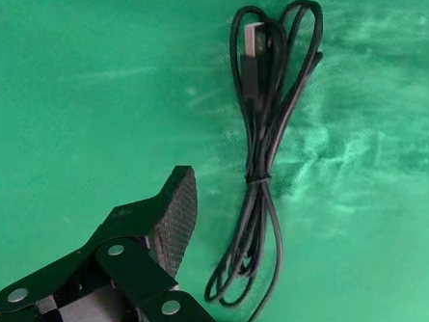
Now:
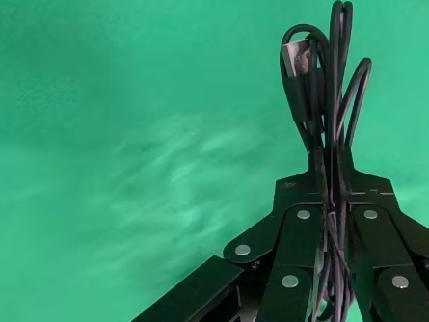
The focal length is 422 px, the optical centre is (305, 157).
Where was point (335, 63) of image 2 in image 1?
moved
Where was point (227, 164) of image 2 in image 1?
[386, 52]
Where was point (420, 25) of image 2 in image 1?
out of view
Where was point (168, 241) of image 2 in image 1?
[292, 158]
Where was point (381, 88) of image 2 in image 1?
out of view
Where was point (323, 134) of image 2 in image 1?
moved
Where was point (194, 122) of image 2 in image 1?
out of view
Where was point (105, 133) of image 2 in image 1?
out of view
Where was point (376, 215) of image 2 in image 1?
on the gripper
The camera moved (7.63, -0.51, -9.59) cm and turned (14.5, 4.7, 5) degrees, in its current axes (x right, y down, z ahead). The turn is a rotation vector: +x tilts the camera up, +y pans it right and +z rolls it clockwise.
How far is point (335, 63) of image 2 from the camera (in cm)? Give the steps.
Same point in image 1: it moved, so can't triangulate
Estimated depth ≈ 14.7 cm
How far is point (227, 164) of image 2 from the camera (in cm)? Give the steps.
Same point in image 1: (386, 52)
Lens distortion: small
Corrected for the turn = (386, 52) rotated by (-14.5, -4.7, -5) degrees = (344, 157)
Disparity in x = 344 − 227 = 117 px
Pixels from centre = 344 − 305 = 39 px
Depth = (focal length × move right − pixels from centre × move ahead) ÷ disparity = (422 × 7.63 − 39 × (-9.59)) ÷ 117 = (3219.86 − (-374.01)) ÷ 117 = 3593.87 ÷ 117 = 30.7 cm
